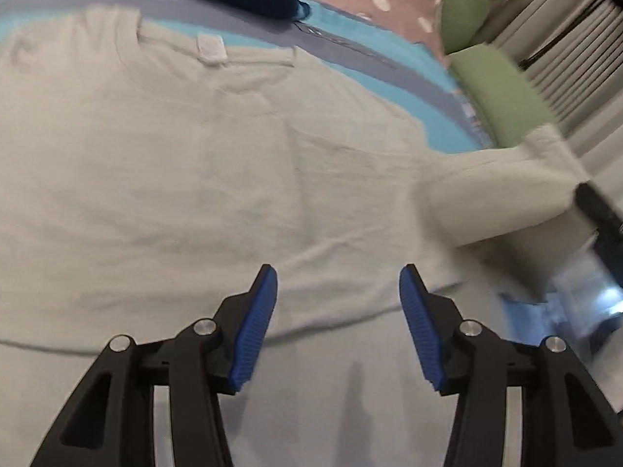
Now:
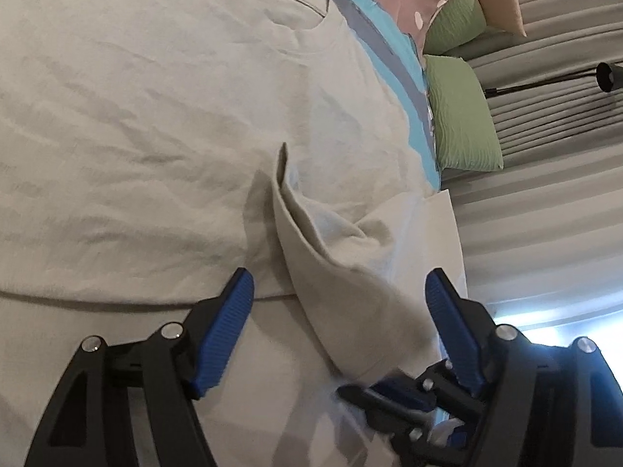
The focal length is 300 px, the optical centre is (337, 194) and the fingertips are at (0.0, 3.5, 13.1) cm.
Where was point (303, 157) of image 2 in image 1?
[294, 202]
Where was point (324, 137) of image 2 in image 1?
[317, 176]
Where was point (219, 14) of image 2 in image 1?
[180, 108]
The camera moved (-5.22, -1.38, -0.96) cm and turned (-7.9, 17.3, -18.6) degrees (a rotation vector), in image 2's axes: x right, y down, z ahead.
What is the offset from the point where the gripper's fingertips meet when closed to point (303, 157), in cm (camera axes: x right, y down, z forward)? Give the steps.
Match in image 1: (294, 202)
Lens distortion: small
Without the rotation = (294, 202) rotated by (7.9, -17.3, 18.6) degrees = (202, 128)
Shift in x = 202 - 303 = -101 px
Pixels from centre = 202 - 337 = -135 px
Depth = (focal length * move right - pixels from centre * move ahead) / shift = (300 * (-5.22) - (-135) * (-0.96)) / (-101) = (-1566 - 129.6) / (-101) = -1695.6 / (-101) = 16.8 cm
Right of the camera = (x - centre x) * depth / focal length = (303 - 337) * 16.8 / 300 = -1.9 cm
Down from the camera = (y - centre y) * depth / focal length = (157 - 194) * 16.8 / 300 = -2.1 cm
Offset = (right, down, depth) - fingertips = (-1.9, -2.1, 16.8) - (0.0, 3.5, 13.1) = (-1.9, -5.6, 3.7) cm
Between the fingers? no
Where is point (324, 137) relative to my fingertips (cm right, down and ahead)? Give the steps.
Match in image 1: (317, 176)
Lens distortion: small
Without the rotation = (317, 176) rotated by (7.9, -17.3, 18.6) degrees = (236, 110)
Shift in x = 236 - 324 = -88 px
Pixels from centre = 236 - 337 = -101 px
Depth = (focal length * move right - pixels from centre * move ahead) / shift = (300 * (-5.22) - (-101) * (-0.96)) / (-88) = (-1566 - 96.96) / (-88) = -1662.96 / (-88) = 18.9 cm
Right of the camera = (x - centre x) * depth / focal length = (324 - 337) * 18.9 / 300 = -0.8 cm
Down from the camera = (y - centre y) * depth / focal length = (137 - 194) * 18.9 / 300 = -3.6 cm
Offset = (right, down, depth) - fingertips = (-0.8, -3.6, 18.9) - (0.0, 3.5, 13.1) = (-0.8, -7.1, 5.8) cm
Between the fingers? no
